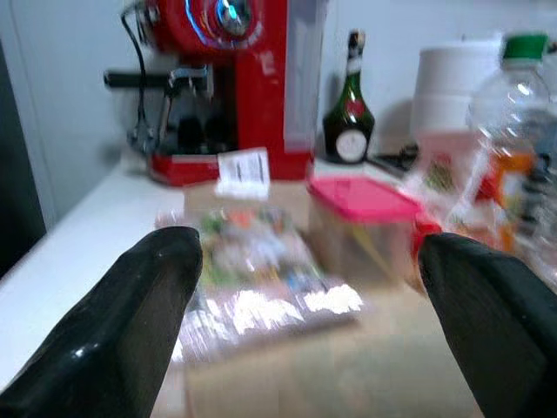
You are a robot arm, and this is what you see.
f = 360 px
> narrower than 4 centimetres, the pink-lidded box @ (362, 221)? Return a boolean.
False
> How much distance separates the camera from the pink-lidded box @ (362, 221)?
It's 23.7 centimetres away.
